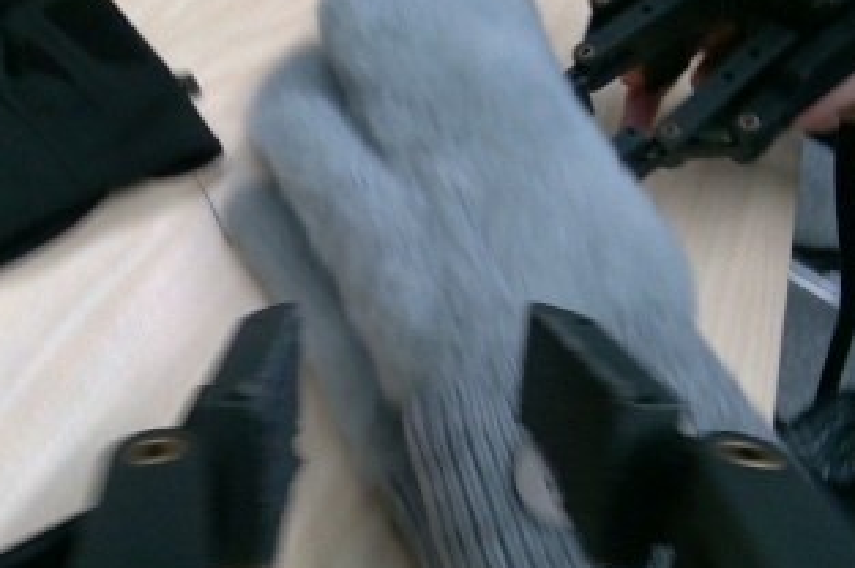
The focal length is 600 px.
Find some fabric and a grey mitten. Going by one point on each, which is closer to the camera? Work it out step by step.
Fabric: pixel (25, 105), depth ≈ 19.5 cm
Grey mitten: pixel (473, 211), depth ≈ 14.1 cm
Compare the depths: 14.1 < 19.5
Answer: grey mitten
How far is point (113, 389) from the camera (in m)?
0.17
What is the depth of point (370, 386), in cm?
17.9
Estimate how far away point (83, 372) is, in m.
0.17
